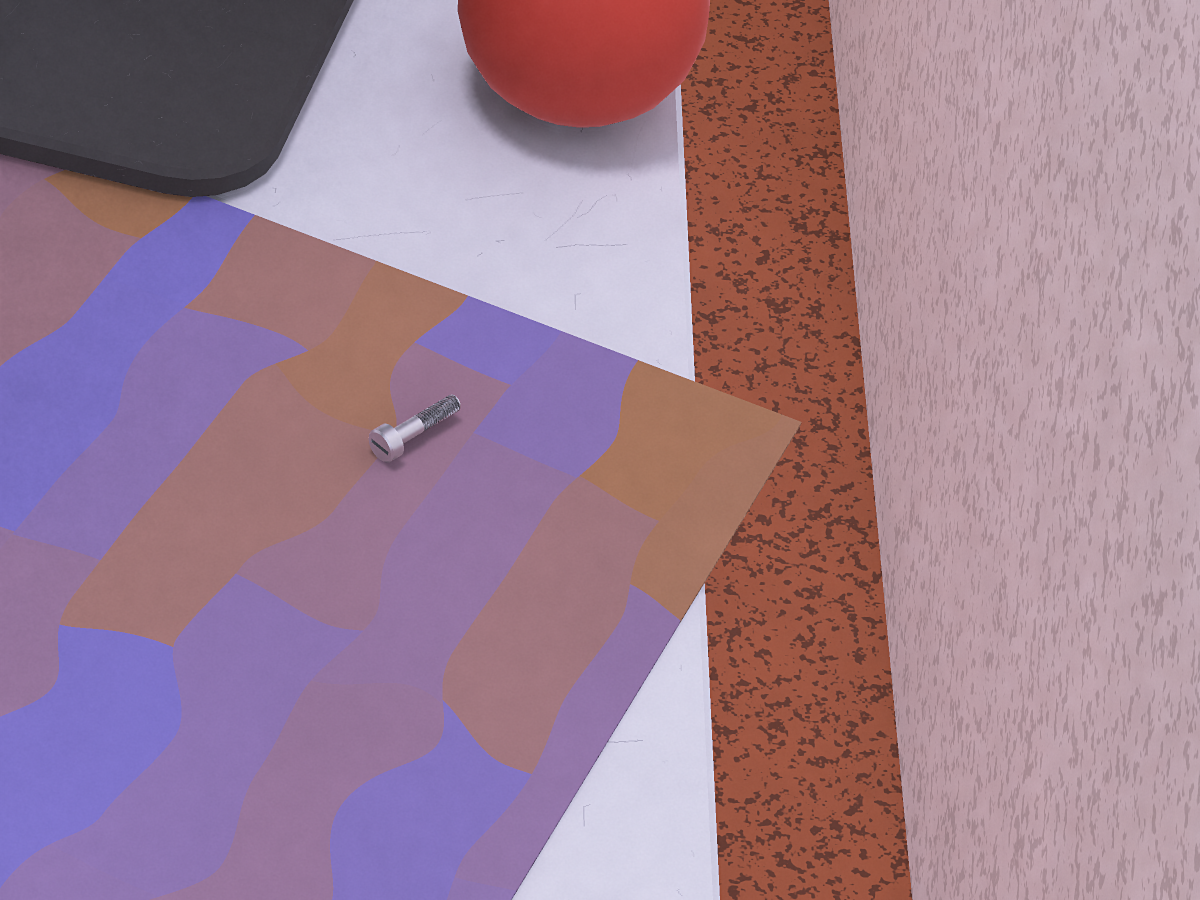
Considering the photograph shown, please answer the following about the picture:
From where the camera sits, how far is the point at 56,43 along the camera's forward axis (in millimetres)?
1110

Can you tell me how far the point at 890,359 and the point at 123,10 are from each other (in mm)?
1059

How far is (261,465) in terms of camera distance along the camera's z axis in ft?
3.322

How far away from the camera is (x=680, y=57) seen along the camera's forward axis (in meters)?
1.097

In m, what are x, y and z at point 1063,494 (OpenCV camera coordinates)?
(0.195, 0.019, 1.652)

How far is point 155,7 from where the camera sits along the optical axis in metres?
1.127

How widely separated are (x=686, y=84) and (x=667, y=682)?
1.458 metres

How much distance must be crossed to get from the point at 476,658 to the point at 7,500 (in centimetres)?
12.8

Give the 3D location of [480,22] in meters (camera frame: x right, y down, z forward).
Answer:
(-0.033, -0.119, 1.093)

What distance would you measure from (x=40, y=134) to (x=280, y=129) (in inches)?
2.62

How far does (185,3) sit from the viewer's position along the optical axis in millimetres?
1129

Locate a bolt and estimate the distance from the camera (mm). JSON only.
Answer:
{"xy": [395, 437], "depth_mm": 1013}

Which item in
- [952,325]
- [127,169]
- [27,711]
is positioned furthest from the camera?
[952,325]

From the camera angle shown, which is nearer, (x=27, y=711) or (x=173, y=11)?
(x=27, y=711)

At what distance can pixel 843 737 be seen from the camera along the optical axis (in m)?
2.032

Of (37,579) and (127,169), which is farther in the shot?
(127,169)

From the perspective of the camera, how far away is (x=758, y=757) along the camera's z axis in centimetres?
201.6

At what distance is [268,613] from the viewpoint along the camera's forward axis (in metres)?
0.976
